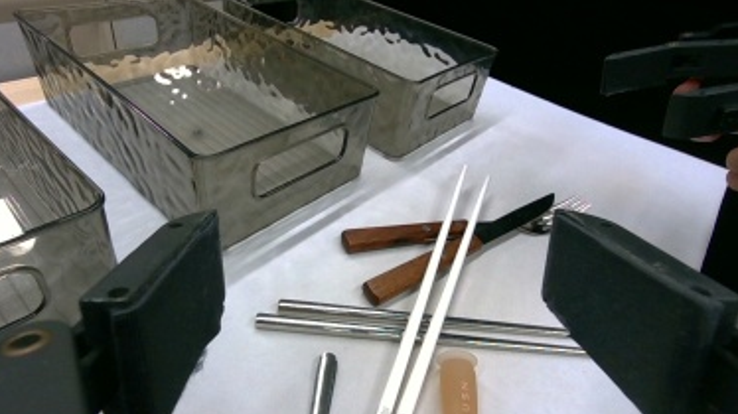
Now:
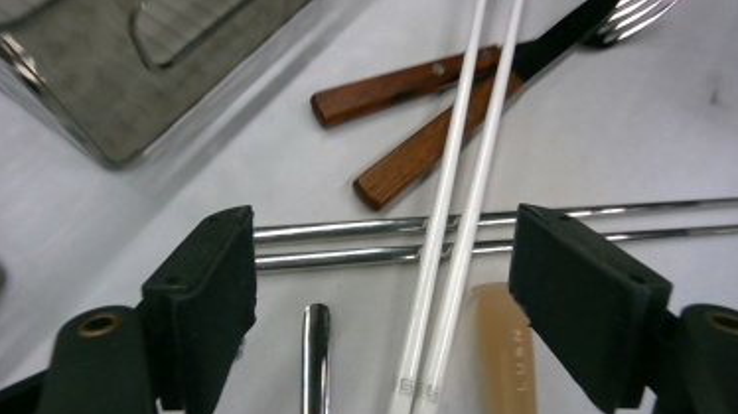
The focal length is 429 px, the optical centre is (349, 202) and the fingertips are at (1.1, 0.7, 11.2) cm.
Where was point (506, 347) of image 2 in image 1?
[457, 394]
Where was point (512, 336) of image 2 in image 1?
[461, 385]
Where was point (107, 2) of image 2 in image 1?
[248, 157]
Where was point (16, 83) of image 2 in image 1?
[185, 188]
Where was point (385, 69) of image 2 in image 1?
[391, 224]
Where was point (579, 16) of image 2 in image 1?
[523, 212]
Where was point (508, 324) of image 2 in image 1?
[458, 377]
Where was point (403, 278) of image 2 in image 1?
[390, 349]
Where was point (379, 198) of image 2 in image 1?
[379, 295]
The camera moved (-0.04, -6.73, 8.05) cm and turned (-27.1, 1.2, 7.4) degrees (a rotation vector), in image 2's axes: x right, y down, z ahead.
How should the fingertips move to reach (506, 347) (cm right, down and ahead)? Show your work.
Match in image 1: (457, 394)
Lens distortion: small
Without the rotation = (457, 394) rotated by (27.1, -1.2, -7.4) degrees = (448, 166)
Shift in y = 166 - 347 = -181 px
Pixels from centre = 166 - 202 = -36 px
Depth = (focal length * move down - pixels from centre * move ahead) / shift = (429 * (-6.73) - (-36) * 8.05) / (-181) = (-2887.17 - (-289.8)) / (-181) = -2597.37 / (-181) = 14.4 cm
Right of the camera = (x - centre x) * depth / focal length = (506 - 349) * 14.4 / 429 = 5.3 cm
Down from the camera = (y - centre y) * depth / focal length = (347 - 202) * 14.4 / 429 = 4.9 cm
From the fingertips = (right, down, depth) - fingertips = (5.3, 4.9, 14.4) - (1.1, 0.7, 11.2) = (4.2, 4.2, 3.2) cm
Between the fingers? no
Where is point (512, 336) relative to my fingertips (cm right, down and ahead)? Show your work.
Match in image 1: (461, 385)
Lens distortion: small
Without the rotation = (461, 385) rotated by (27.1, -1.2, -7.4) degrees = (452, 158)
Shift in y = 158 - 336 = -178 px
Pixels from centre = 158 - 202 = -44 px
Depth = (focal length * move down - pixels from centre * move ahead) / shift = (429 * (-6.73) - (-44) * 8.05) / (-178) = (-2887.17 - (-354.2)) / (-178) = -2532.97 / (-178) = 14.2 cm
Right of the camera = (x - centre x) * depth / focal length = (512 - 349) * 14.2 / 429 = 5.4 cm
Down from the camera = (y - centre y) * depth / focal length = (336 - 202) * 14.2 / 429 = 4.4 cm
From the fingertips = (right, down, depth) - fingertips = (5.4, 4.4, 14.2) - (1.1, 0.7, 11.2) = (4.3, 3.7, 3.0) cm
Between the fingers? no
